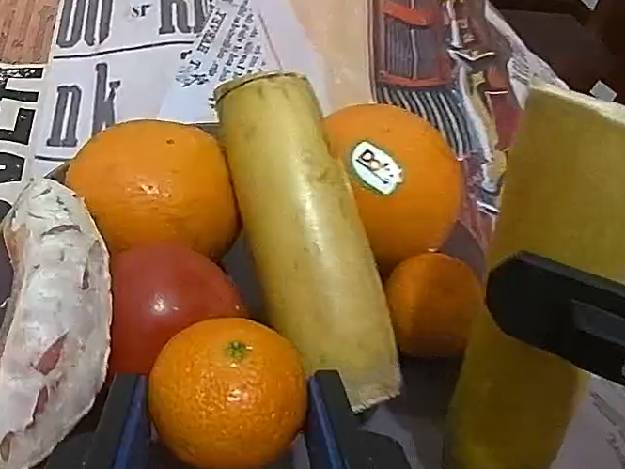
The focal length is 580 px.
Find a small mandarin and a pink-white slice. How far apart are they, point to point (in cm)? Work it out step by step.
Small mandarin: at (227, 392), depth ≈ 10.7 cm
Pink-white slice: at (49, 312), depth ≈ 12.3 cm
Gap in the image plane ≈ 4.2 cm
Depth gap = 12.3 - 10.7 = 1.6 cm
Straight-line distance = sqrt(gap in the image plane^2 + depth gap^2) = sqrt(4.2^2 + 1.6^2) = 4.5 cm
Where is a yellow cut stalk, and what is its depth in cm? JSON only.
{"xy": [305, 237], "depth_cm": 16.2}
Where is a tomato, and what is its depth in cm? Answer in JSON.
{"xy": [174, 302], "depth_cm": 14.9}
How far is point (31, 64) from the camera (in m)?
0.282
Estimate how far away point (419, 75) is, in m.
0.307
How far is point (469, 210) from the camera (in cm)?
25.3
